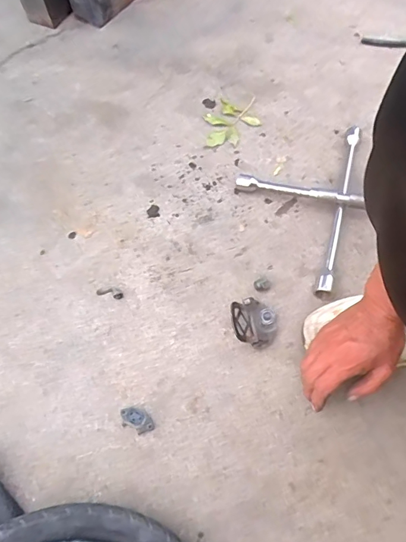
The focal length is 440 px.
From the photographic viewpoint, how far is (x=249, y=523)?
1.678 ft

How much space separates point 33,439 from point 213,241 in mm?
380

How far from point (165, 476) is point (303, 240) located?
1.322 ft

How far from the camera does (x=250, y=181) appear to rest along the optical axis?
73.9cm

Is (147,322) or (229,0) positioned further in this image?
(229,0)

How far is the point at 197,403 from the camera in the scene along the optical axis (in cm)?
58.1

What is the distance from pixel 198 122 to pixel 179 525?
0.67m

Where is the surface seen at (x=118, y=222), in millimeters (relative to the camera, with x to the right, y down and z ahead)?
(-141, -81, 730)

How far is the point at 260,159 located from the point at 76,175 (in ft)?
1.09

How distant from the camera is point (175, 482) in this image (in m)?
0.54

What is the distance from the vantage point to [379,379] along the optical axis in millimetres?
512

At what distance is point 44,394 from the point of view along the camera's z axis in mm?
586

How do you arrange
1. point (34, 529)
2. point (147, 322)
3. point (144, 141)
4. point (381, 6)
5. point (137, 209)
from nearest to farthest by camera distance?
point (34, 529)
point (147, 322)
point (137, 209)
point (144, 141)
point (381, 6)

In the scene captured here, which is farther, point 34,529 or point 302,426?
point 302,426

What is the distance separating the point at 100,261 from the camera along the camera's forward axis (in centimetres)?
69.0

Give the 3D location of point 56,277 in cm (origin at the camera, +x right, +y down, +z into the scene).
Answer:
(-22.7, 1.0, 67.7)

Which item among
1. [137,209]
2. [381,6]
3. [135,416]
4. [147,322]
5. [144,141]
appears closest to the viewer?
[135,416]

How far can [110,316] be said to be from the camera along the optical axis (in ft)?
2.12

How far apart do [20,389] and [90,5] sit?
2.679 feet

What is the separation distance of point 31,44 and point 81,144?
0.31 meters

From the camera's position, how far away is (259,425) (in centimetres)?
56.3

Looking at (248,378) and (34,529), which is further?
(248,378)

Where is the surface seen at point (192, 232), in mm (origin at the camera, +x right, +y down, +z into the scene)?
(-17, -63, 716)
